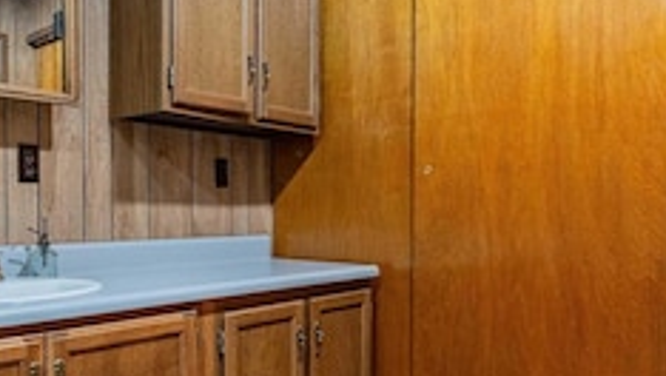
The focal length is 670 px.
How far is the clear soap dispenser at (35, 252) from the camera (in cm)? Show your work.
Opposite edges: (43, 217), (43, 278)
Actual span ≈ 18.0 cm
Span in the image = 278 - 217 = 61 px
Depth = focal length * actual span / span in the image = 670 * 18.0 / 61 = 197.7 cm
